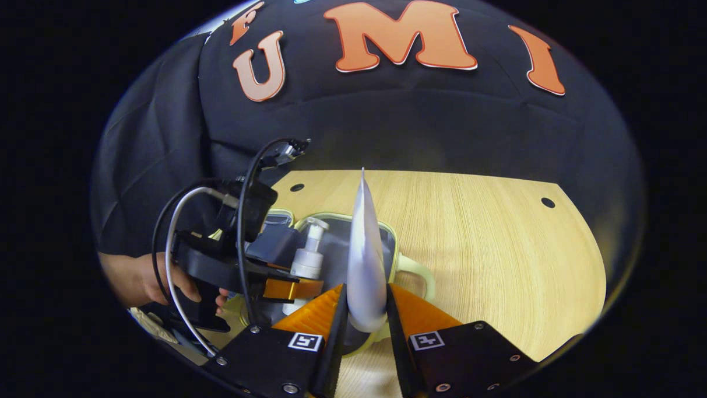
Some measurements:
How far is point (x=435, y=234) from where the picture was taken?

Roughly 359 millimeters.

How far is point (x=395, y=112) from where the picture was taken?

Roughly 438 millimeters.

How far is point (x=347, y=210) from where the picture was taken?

Roughly 481 millimeters.

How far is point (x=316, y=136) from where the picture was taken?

Roughly 570 millimeters.

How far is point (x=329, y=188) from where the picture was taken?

Roughly 594 millimeters.

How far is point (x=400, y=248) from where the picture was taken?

Roughly 350 millimeters.

